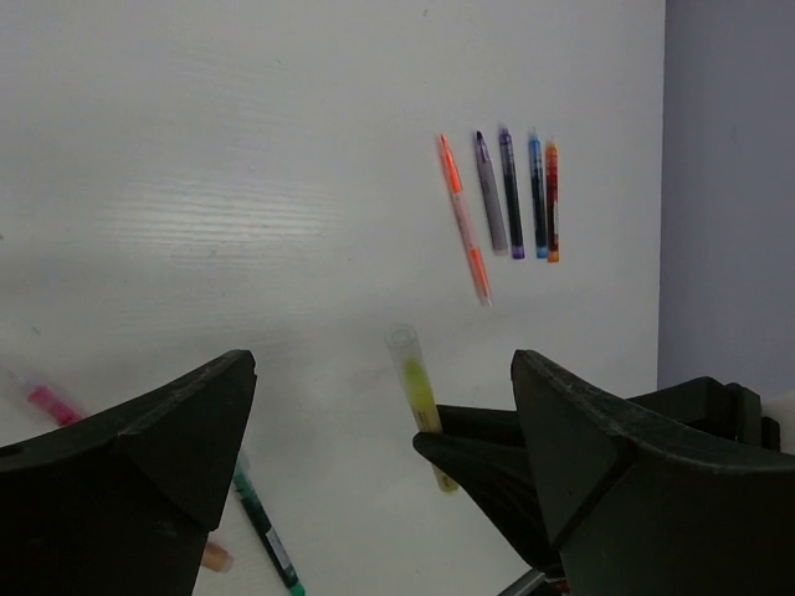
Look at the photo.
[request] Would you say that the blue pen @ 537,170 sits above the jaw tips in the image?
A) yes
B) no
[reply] A
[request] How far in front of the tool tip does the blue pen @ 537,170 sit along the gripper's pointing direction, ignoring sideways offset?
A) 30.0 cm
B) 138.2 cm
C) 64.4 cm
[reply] A
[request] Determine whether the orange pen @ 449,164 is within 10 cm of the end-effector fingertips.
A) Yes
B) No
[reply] B
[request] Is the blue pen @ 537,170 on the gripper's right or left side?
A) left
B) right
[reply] B
